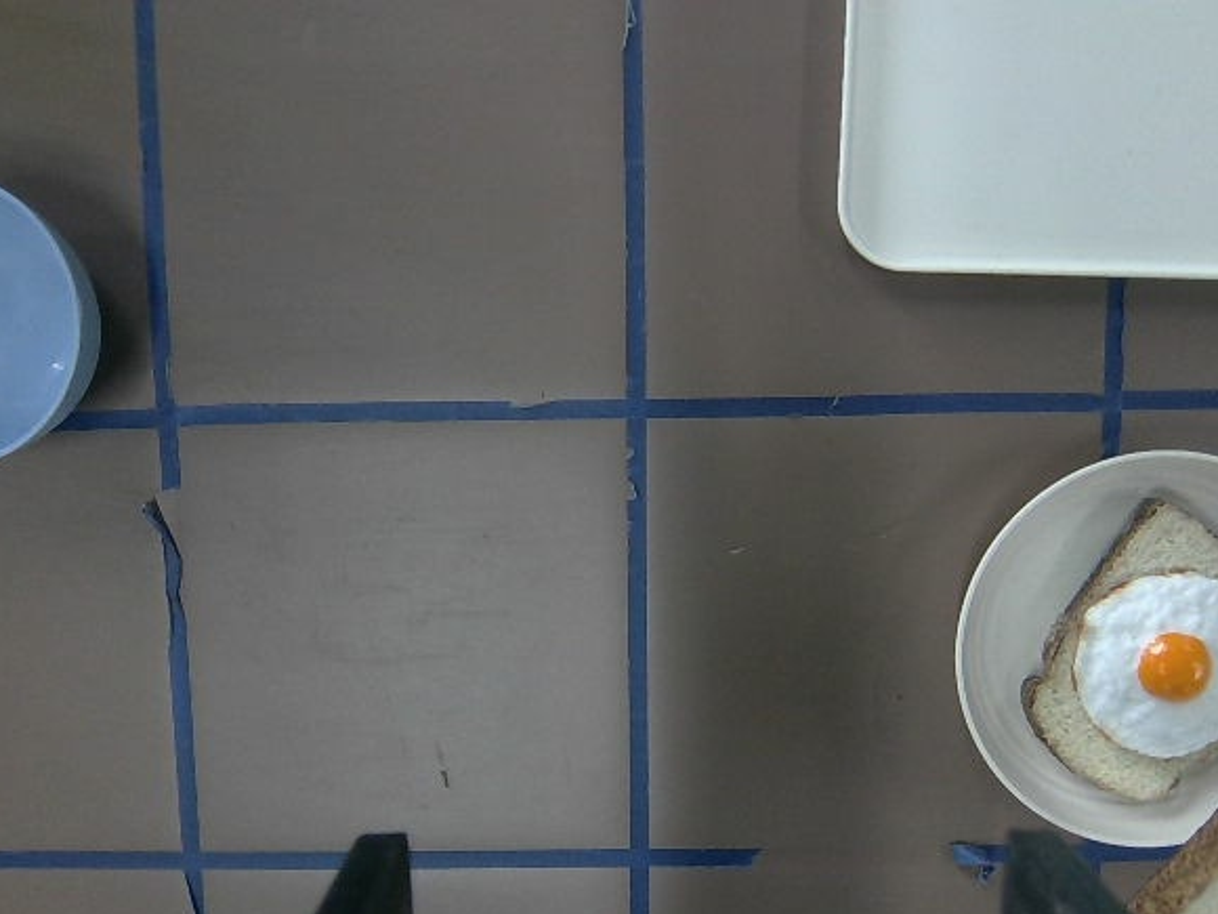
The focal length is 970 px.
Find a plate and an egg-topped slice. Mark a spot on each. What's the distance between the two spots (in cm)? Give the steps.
Plate: at (1034, 566), depth ≈ 49.3 cm
Egg-topped slice: at (1166, 656), depth ≈ 47.0 cm
Offset in the image plane ≈ 6.9 cm
Depth offset = 49.3 - 47.0 = 2.3 cm
Total distance = √(offset in the image plane² + depth offset²) = √(6.9² + 2.3²) = 7.3 cm
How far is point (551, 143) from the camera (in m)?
0.481
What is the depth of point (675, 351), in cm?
49.1
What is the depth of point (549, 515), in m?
0.500
